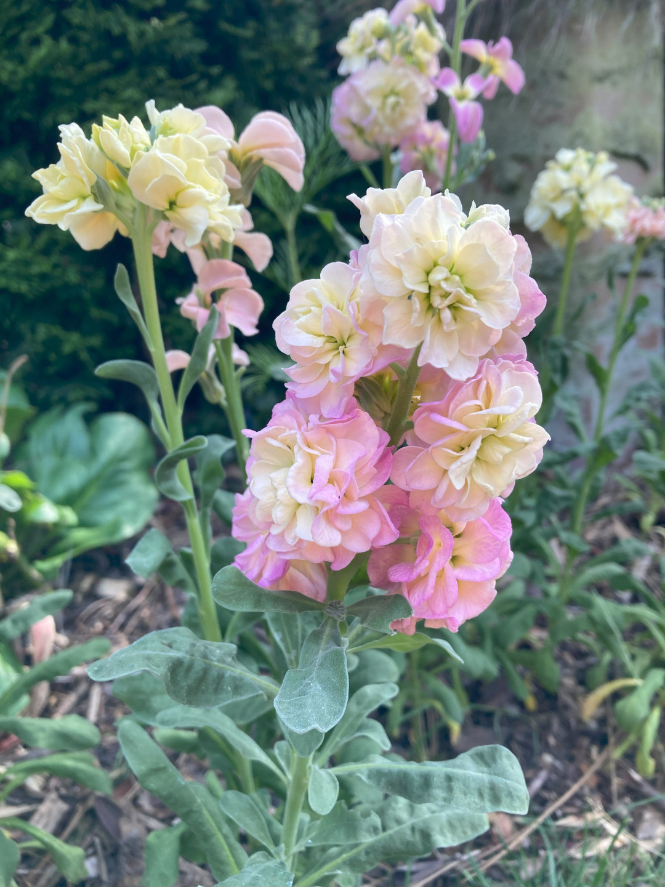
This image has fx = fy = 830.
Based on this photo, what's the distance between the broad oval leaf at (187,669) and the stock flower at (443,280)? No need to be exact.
About 12 cm.
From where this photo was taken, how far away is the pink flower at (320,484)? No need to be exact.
About 18 cm.
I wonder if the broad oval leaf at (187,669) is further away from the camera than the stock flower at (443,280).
Yes.
